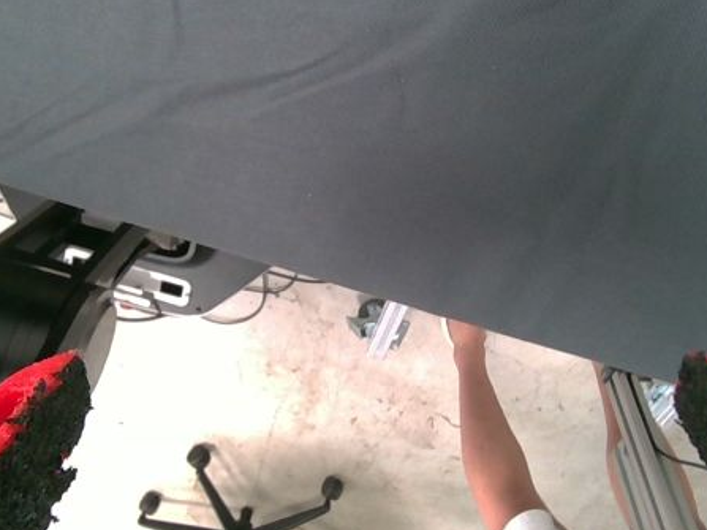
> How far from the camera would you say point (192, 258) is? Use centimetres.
95.9 cm
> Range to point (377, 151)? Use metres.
0.216 m
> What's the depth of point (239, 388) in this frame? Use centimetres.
176.5 cm
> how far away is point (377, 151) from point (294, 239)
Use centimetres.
5.2 cm
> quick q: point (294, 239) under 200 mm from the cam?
no
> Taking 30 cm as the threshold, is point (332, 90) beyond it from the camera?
no
